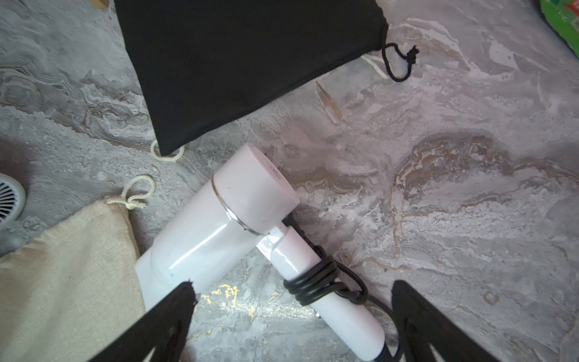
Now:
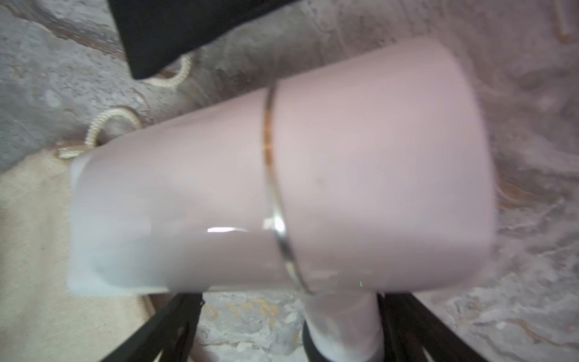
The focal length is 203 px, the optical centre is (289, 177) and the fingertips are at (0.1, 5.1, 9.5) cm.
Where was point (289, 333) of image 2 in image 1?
[246, 308]
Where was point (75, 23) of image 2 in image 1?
[124, 137]
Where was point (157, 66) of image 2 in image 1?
[168, 152]
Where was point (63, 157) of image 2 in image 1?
[108, 203]
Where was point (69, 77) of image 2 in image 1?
[115, 163]
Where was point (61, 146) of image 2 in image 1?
[107, 198]
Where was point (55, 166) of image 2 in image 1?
[102, 209]
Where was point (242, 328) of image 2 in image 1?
[214, 314]
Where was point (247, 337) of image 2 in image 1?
[217, 321]
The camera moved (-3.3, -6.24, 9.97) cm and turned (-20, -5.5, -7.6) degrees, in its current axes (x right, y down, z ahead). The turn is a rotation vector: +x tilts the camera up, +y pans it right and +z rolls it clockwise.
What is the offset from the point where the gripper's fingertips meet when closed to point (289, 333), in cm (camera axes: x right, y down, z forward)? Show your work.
Same point in image 1: (246, 308)
Lens distortion: small
Without the rotation = (246, 308) rotated by (20, 5.5, 7.6) degrees = (260, 218)
Disparity in y = 218 - 333 = -115 px
Pixels from centre = 218 - 177 = 41 px
Depth = (focal length * move down - pixels from centre * move ahead) / disparity = (203 * (-6.24) - 41 * 9.97) / (-115) = (-1266.72 - 408.77) / (-115) = -1675.49 / (-115) = 14.6 cm
Right of the camera ≈ 0.0 cm
Down from the camera ≈ 10.4 cm
Offset = (right, down, depth) - fingertips = (0.0, 10.4, 14.6) - (0.1, 5.1, 9.5) = (-0.1, 5.3, 5.1) cm
Between the fingers? no
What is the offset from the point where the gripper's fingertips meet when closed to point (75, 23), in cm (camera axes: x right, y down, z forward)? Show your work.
Same point in image 1: (124, 137)
Lens distortion: small
Without the rotation = (124, 137) rotated by (20, 5.5, 7.6) degrees = (143, 37)
Disparity in x = 143 - 75 = 68 px
Pixels from centre = 143 - 289 = -146 px
Depth = (focal length * move right - pixels from centre * move ahead) / disparity = (203 * (-3.3) - (-146) * 9.97) / 68 = (-669.9 - (-1455.62)) / 68 = 785.72 / 68 = 11.6 cm
Right of the camera ≈ -12.3 cm
Down from the camera ≈ -8.2 cm
Offset = (right, down, depth) - fingertips = (-12.3, -8.2, 11.6) - (0.1, 5.1, 9.5) = (-12.4, -13.3, 2.1) cm
Between the fingers? no
